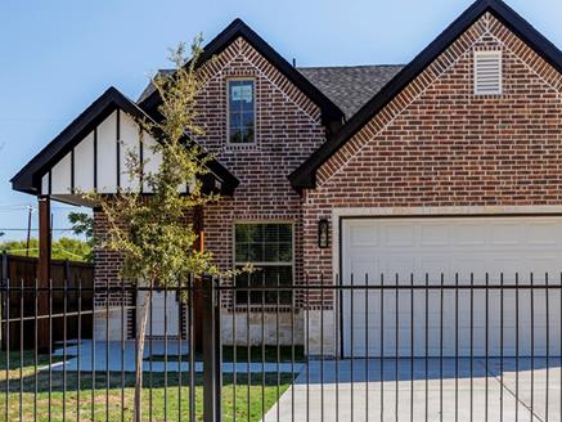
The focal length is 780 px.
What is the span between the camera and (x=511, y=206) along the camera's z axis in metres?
14.2

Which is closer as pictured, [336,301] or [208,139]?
[336,301]

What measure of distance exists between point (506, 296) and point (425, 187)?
2.57 m

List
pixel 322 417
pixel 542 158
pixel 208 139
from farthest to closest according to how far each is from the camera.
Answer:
pixel 208 139 → pixel 542 158 → pixel 322 417

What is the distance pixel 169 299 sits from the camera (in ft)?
56.4

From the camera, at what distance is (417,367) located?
13296 mm

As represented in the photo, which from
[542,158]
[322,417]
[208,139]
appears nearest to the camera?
[322,417]

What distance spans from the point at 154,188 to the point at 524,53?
347 inches

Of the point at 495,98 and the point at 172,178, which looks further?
the point at 495,98

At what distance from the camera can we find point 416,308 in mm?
14537

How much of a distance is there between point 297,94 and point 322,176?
3478mm

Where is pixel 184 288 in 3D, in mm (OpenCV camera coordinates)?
(-858, 705, 7112)

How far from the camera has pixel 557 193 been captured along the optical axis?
46.4 feet

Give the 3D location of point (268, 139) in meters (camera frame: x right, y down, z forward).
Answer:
(-0.26, -1.55, 17.61)

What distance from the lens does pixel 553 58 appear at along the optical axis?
564 inches

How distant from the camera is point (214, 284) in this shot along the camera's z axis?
7.20 metres

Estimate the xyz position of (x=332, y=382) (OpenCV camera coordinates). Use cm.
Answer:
(78, 261, 1171)

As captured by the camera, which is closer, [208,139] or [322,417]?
[322,417]

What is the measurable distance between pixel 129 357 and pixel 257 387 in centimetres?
509

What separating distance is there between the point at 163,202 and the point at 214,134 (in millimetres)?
9855

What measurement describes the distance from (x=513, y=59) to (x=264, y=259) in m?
6.59

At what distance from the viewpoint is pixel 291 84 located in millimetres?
17776

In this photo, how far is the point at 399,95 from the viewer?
14656 mm
